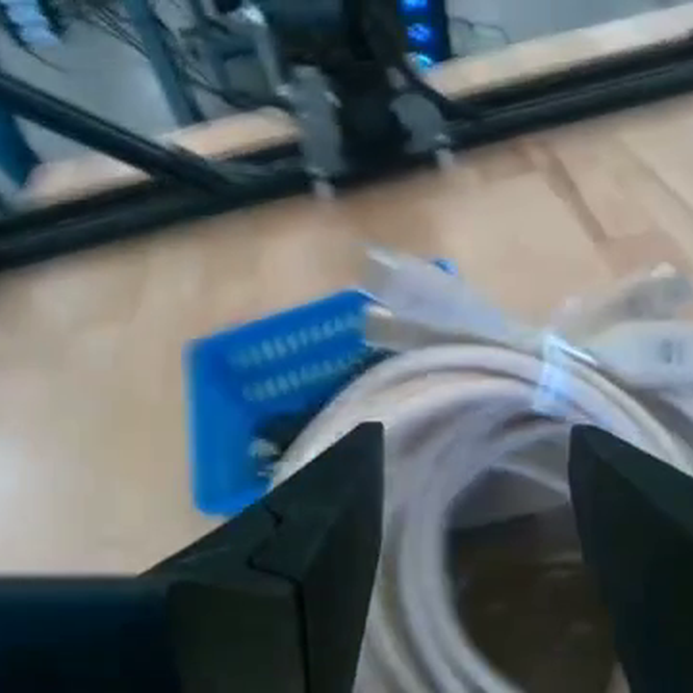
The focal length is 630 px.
gripper advance needed to reach the blue basket near <270, 366>: 23 centimeters
fingertip-to-blue basket near <270, 366> lateral offset: left 10 centimeters
